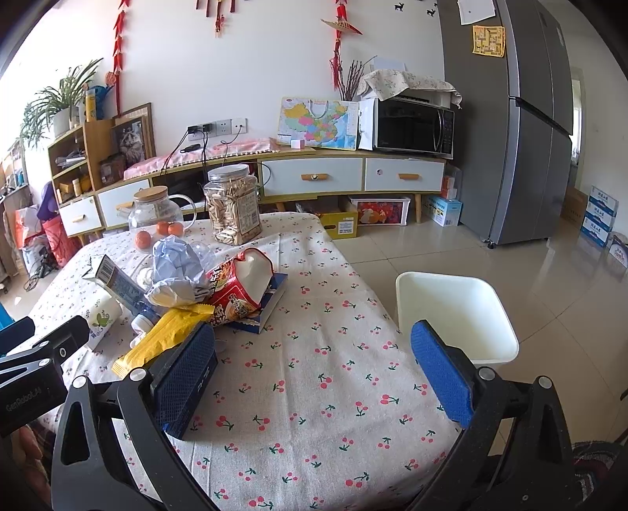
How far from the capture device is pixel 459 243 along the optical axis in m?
1.111

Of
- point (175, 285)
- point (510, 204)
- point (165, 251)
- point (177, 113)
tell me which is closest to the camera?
point (175, 285)

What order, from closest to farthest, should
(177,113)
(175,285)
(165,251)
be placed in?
(175,285), (165,251), (177,113)

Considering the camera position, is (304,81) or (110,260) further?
(304,81)

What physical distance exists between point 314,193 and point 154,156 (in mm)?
975

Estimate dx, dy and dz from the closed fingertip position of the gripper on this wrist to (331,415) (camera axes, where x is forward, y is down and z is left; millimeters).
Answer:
(57, 108, -15)

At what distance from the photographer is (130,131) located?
3.150ft

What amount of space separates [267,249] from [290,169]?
695 millimetres

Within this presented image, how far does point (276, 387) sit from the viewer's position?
214 millimetres

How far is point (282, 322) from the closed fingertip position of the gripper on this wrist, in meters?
0.176

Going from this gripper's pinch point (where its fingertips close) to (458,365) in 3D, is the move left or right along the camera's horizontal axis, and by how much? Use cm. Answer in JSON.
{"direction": "right", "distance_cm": 5.1}

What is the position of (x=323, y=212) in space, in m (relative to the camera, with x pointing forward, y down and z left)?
(1.167, -0.215, -0.045)

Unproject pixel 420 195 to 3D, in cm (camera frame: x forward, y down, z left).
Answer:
(123.1, -33.9, -59.2)

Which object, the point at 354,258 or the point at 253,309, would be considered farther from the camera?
the point at 354,258

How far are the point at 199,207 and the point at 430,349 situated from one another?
1168 mm

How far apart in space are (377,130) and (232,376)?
1.073 m

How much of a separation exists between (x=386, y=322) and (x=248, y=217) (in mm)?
330

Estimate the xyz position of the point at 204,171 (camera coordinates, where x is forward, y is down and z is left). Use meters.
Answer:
(1.058, -0.420, 0.542)

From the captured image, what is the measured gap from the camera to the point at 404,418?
17.4cm

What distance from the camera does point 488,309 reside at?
15.57 inches

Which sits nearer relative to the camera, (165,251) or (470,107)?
(165,251)

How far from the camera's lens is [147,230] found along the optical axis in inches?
18.68

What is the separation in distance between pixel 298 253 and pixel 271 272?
0.353 ft

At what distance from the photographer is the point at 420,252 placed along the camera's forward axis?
1.048 meters

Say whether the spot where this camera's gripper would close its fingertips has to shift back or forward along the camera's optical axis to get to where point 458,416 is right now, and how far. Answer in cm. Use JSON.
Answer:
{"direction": "back", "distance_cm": 7.2}

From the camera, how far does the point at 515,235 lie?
1003 mm

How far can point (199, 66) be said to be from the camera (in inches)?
35.38
